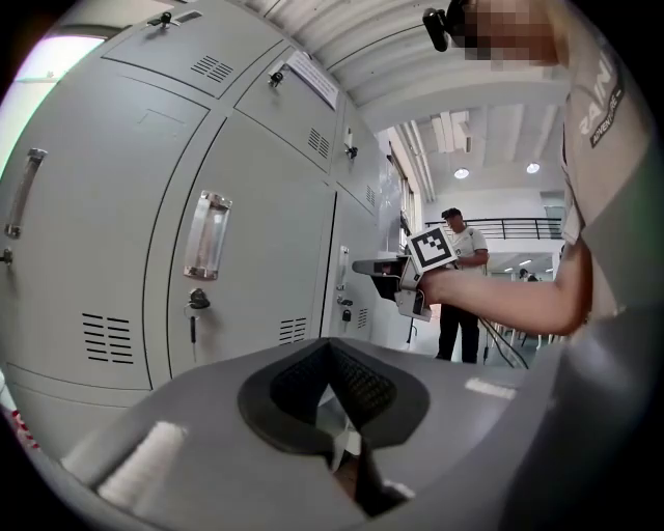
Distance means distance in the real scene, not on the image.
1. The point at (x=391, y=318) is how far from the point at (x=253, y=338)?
approx 56.3 cm
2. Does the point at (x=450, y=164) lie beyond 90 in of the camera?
yep
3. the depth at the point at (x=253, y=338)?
Approximately 22.0 cm.
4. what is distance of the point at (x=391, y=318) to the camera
Approximately 62.0 cm.
